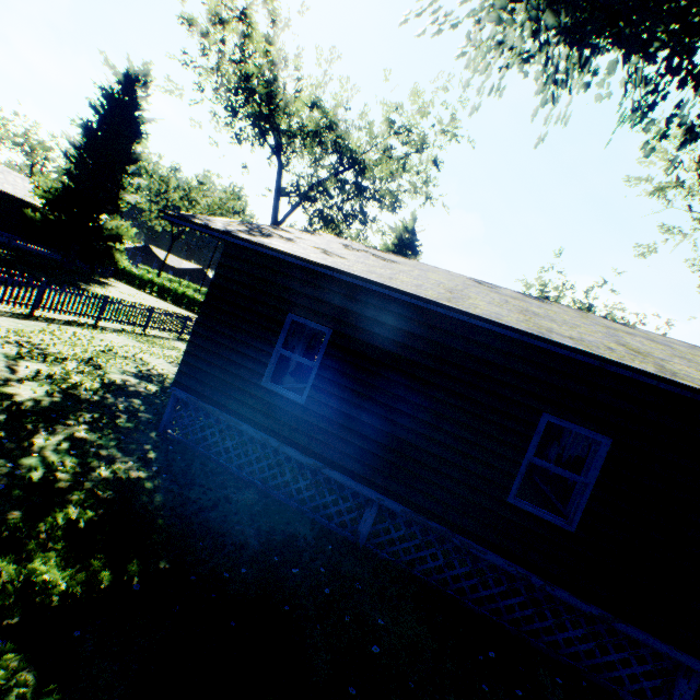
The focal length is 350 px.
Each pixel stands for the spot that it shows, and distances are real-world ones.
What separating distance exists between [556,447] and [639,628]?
29.1 feet

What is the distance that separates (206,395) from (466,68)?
8.42 meters

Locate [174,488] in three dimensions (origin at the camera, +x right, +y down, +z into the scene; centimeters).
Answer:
(-303, 238, 603)

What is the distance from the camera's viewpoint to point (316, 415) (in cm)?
687

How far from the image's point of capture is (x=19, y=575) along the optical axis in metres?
3.51

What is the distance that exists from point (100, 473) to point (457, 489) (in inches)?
232

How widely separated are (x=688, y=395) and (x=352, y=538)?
18.1 ft

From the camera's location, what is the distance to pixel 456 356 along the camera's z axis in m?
6.23

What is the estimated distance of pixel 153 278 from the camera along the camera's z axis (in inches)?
1578

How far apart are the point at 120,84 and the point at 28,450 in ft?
134

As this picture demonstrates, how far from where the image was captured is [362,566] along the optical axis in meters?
5.94

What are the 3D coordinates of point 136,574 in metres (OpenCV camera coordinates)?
(-2.45, 2.57, 4.00)

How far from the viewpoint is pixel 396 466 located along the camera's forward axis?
6.36 meters

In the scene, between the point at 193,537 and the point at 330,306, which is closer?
the point at 193,537

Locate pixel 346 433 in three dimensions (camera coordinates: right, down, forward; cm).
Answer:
(-7, 159, 667)

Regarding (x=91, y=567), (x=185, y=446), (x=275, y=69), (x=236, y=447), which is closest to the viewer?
(x=91, y=567)

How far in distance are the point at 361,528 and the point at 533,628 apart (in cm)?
309

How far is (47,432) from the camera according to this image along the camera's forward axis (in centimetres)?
620

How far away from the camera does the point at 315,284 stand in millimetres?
7105

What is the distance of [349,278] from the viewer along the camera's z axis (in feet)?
18.4

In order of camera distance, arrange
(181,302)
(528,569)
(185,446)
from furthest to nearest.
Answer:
(181,302) > (185,446) > (528,569)

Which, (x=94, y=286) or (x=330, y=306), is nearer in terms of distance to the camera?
(x=330, y=306)

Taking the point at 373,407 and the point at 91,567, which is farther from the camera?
the point at 373,407
